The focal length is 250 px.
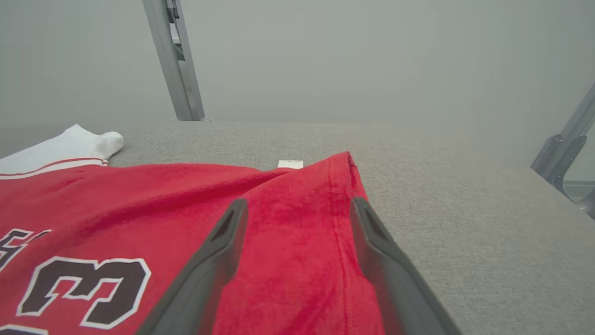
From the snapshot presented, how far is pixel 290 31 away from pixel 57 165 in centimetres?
48.6

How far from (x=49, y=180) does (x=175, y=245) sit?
0.442ft

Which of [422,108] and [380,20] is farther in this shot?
[422,108]

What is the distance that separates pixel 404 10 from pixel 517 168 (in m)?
0.40

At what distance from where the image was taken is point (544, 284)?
0.17 metres

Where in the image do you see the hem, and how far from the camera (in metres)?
[358, 300], 0.139 metres

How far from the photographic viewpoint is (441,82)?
1.985 feet

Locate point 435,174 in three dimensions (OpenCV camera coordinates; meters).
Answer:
(0.144, 0.008, 0.265)

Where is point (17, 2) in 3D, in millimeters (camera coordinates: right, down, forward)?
(-599, -354, 514)

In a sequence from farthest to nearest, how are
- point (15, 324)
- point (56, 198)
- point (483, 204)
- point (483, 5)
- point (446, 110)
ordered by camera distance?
1. point (446, 110)
2. point (483, 5)
3. point (483, 204)
4. point (56, 198)
5. point (15, 324)

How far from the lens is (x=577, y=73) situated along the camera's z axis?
57.5 cm

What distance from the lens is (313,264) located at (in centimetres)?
16.2

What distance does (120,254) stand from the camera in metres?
0.16

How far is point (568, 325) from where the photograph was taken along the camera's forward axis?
141mm

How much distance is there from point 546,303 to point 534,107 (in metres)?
0.68

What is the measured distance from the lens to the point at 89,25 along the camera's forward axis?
545 millimetres

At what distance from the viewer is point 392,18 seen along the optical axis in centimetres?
54.0

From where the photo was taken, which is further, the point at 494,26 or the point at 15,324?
the point at 494,26
